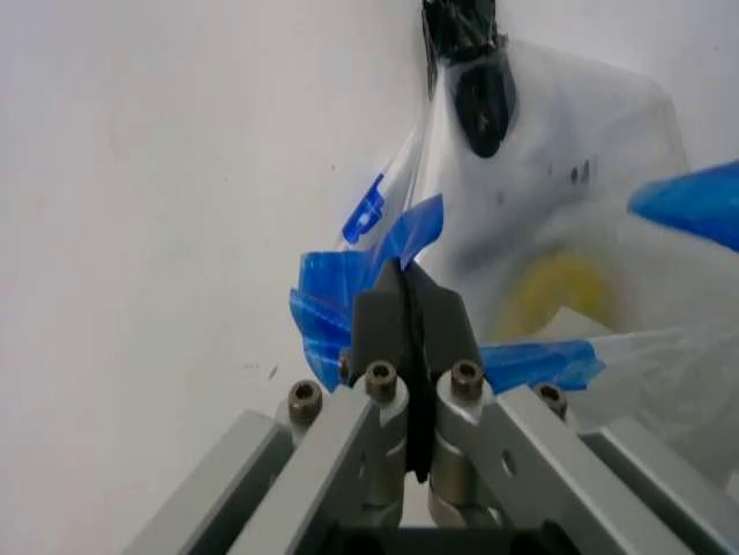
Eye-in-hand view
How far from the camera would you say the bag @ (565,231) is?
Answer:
~12.6 inches
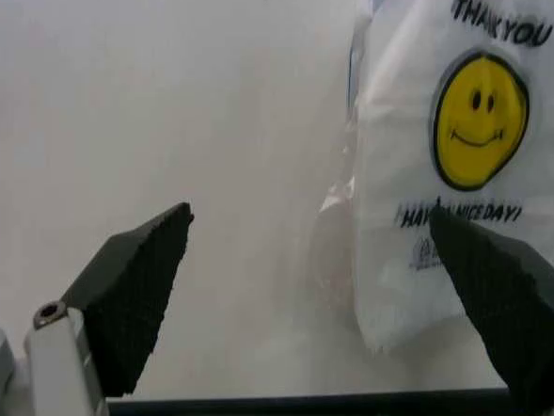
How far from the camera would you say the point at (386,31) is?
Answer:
~11.3 inches
